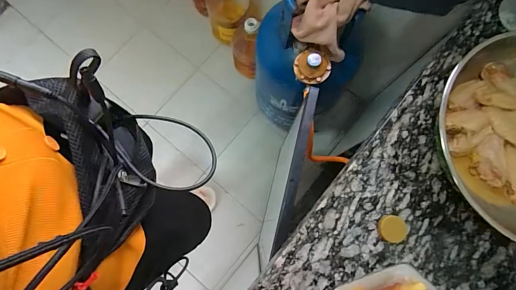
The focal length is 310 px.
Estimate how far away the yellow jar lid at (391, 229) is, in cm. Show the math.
Opposite edges: (377, 229), (408, 229)
Actual size ≈ 4.7 cm
Size in the image = 408 - 377 = 31 px
Distance = focal length · actual size / size in the image = 310 · 4.7 / 31 = 47.0 cm
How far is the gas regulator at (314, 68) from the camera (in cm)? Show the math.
Opposite edges: (293, 66), (331, 66)
Actual size ≈ 8.7 cm
Size in the image = 331 - 293 = 38 px
Distance = focal length · actual size / size in the image = 310 · 8.7 / 38 = 71.0 cm
